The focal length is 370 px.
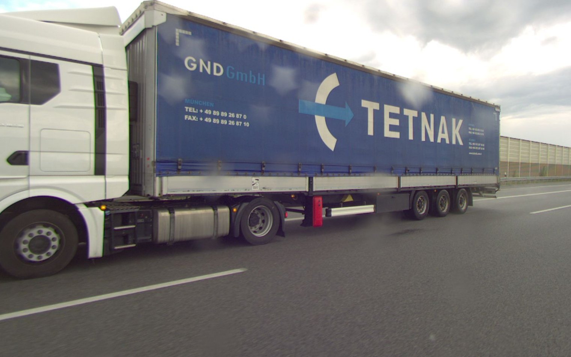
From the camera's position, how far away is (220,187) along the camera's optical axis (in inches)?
266

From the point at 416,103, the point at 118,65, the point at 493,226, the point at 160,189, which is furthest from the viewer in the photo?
the point at 416,103

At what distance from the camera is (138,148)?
598 cm

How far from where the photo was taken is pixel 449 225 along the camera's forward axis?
9677mm

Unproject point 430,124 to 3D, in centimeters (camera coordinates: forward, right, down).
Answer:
(1116, 444, -159)

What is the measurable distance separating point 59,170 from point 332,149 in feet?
17.4

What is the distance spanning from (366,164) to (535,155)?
54.6 meters

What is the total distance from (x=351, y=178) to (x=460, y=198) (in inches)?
220

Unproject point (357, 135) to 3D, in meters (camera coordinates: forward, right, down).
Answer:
(9.06, 1.77, -1.02)

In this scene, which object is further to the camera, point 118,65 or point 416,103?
point 416,103

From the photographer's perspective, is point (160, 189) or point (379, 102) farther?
point (379, 102)

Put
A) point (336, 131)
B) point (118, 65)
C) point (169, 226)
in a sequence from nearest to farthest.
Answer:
point (118, 65) < point (169, 226) < point (336, 131)

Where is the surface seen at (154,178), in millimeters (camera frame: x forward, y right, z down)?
(6174, -2123, -10)

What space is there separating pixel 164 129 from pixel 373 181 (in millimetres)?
5194

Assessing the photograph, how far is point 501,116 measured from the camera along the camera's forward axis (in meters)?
14.3

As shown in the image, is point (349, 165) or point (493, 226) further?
point (493, 226)

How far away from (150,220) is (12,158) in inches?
77.8

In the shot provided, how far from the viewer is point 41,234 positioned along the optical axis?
5.88 meters

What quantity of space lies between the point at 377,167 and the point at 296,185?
9.10 feet

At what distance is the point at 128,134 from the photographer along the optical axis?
5.91m

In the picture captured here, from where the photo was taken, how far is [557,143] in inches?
2282

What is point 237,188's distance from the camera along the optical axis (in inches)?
275

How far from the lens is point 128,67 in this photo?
591cm
